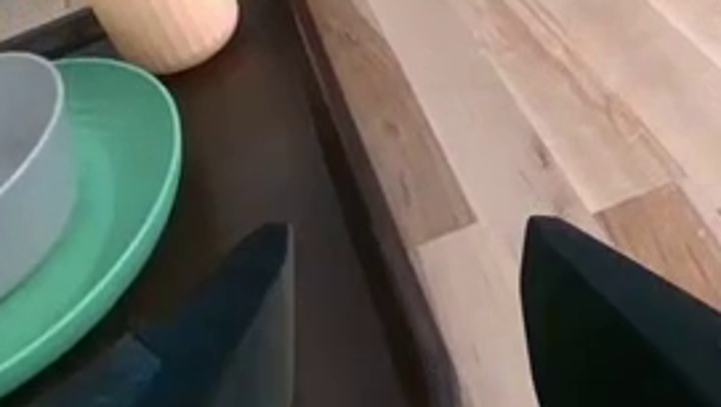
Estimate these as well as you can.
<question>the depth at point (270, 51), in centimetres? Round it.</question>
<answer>53</answer>
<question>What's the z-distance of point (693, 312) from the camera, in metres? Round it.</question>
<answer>0.08</answer>
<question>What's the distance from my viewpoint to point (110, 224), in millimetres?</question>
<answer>452</answer>
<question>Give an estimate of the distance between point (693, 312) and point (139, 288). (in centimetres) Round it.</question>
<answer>37</answer>
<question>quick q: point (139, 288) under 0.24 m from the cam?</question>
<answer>Nope.</answer>
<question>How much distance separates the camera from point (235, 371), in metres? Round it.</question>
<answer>0.07</answer>
